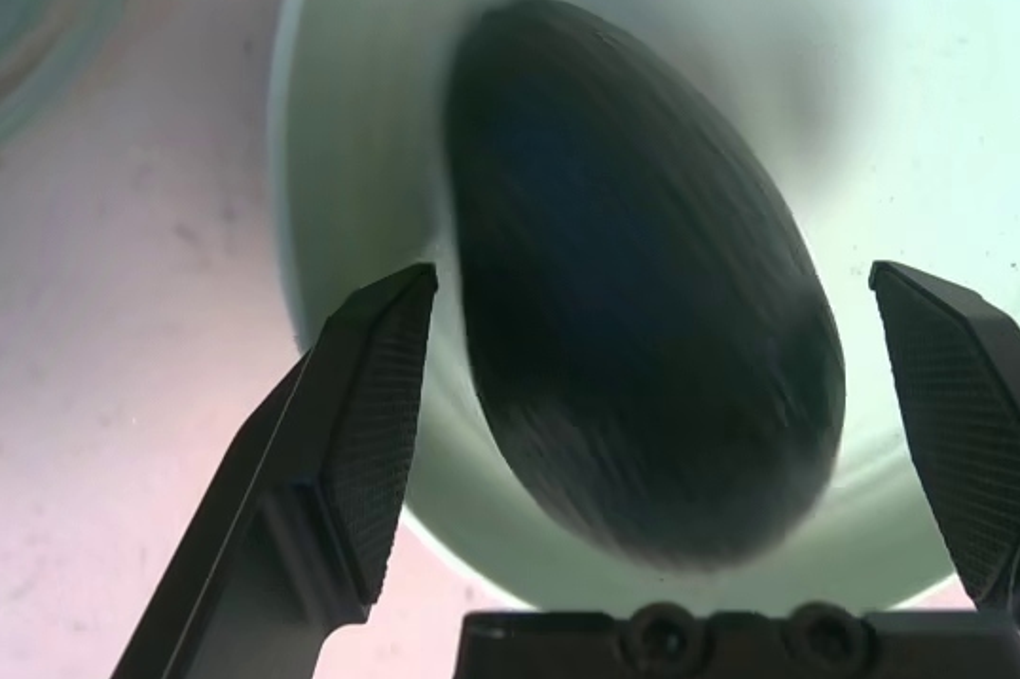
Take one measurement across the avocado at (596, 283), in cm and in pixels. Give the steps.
True size ≈ 4.8 cm
Endpoints: (461, 299), (809, 260)
Size in pixels = √((809 - 461)² + (299 - 260)²) = 350 px
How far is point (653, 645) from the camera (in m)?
0.062
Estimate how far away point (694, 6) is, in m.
0.128
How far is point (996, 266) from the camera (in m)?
0.158
